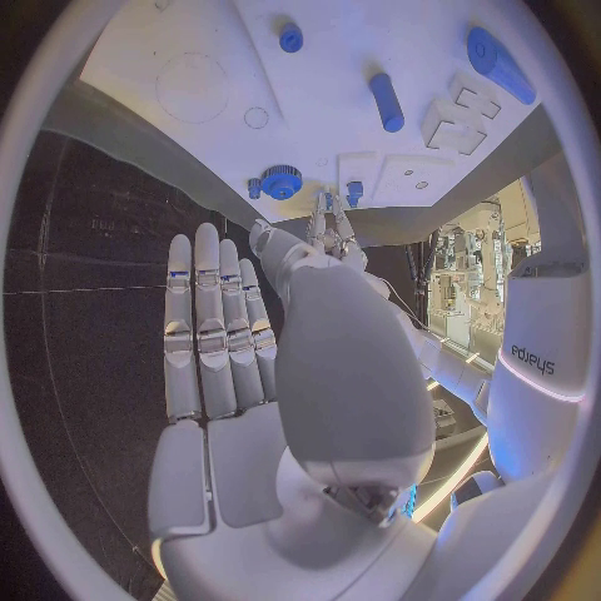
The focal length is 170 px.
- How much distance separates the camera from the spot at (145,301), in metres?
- Looks like 0.463 m.
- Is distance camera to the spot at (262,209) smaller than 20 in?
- Yes
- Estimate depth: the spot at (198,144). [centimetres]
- The camera is 13.8 cm from the spot at (198,144).
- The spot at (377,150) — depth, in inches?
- 6.4 in from the camera.
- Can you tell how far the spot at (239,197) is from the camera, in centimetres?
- Depth: 25.9 cm.
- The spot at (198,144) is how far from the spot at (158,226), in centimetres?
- 55.8 cm
